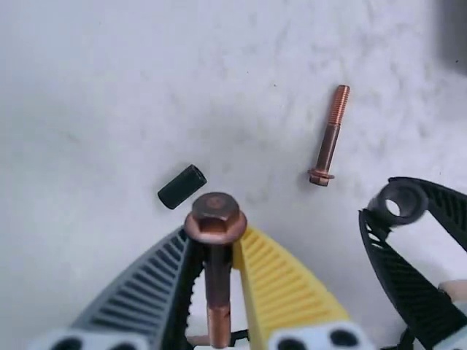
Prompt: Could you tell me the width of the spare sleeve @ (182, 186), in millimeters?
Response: 17 millimeters, roughly.

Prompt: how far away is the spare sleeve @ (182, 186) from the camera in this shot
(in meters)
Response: I'd estimate 0.244 meters.

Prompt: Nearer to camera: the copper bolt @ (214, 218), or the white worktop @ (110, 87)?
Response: I'd say the copper bolt.

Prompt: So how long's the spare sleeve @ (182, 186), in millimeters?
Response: 38 millimeters or so.

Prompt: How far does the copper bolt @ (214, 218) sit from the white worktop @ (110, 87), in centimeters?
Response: It's about 17.3 centimeters.

